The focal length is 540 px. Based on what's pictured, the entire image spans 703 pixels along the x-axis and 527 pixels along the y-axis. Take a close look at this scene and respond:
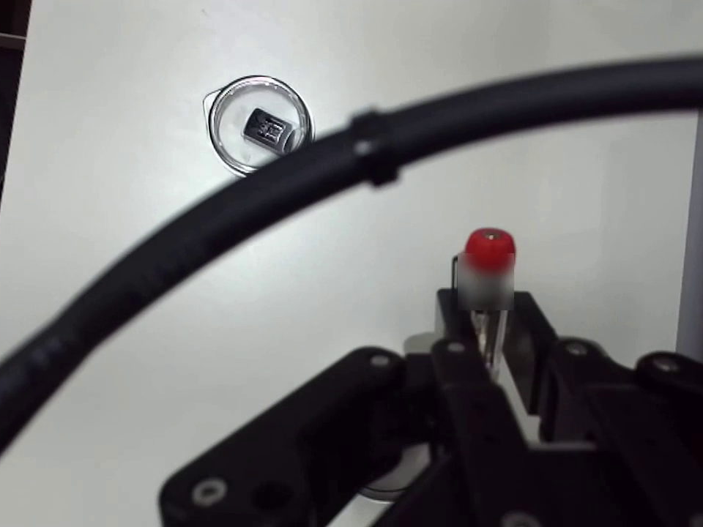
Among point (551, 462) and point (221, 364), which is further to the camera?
point (221, 364)

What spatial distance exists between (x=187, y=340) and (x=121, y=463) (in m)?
0.11

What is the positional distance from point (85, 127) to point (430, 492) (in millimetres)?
451

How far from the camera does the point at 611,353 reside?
1.465 feet

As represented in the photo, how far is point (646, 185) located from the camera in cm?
45.2

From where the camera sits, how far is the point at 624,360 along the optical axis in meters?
0.45

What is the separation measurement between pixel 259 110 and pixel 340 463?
0.38m

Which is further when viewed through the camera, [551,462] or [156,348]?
[156,348]

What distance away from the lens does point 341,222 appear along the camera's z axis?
1.462 ft

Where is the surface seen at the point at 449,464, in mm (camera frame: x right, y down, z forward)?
(16, 34, 88)

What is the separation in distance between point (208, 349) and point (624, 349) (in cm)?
34.9

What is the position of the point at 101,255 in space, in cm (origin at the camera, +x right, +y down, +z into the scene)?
(-19.8, -0.6, 44.4)

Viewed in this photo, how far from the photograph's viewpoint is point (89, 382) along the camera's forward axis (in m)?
0.44

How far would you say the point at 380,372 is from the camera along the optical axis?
0.12 m

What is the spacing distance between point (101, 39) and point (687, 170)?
50.5 centimetres

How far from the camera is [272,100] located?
446 mm

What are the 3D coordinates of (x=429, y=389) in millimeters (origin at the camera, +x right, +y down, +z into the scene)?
(17, 28, 118)

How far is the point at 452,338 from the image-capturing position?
13.1cm

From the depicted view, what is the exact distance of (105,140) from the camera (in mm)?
447

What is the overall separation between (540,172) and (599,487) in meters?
0.40

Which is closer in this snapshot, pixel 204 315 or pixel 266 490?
pixel 266 490
